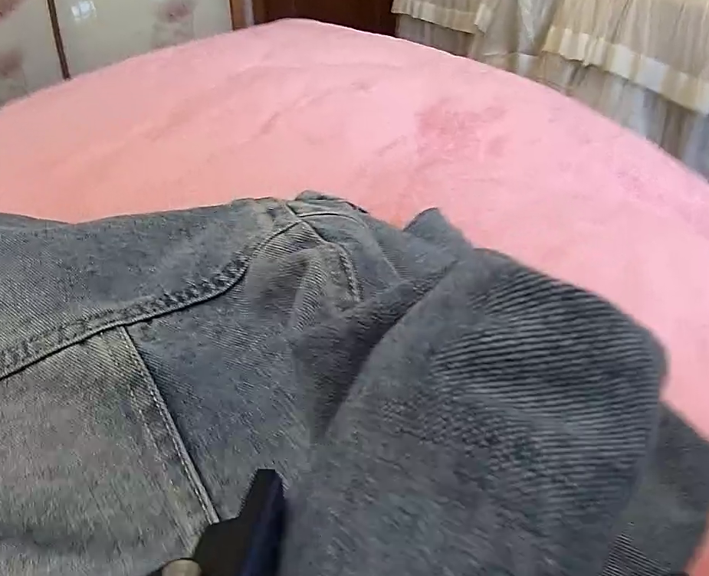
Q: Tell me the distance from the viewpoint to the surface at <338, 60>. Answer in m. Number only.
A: 0.690
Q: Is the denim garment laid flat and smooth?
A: No, it is bunched up and partly folded over.
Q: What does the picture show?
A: A faded grey-blue denim garment lies crumpled on a pink fuzzy bed cover, with part of a black gripper at the bottom edge and pale ruffled fabric in the background.
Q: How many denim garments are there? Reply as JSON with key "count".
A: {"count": 1}
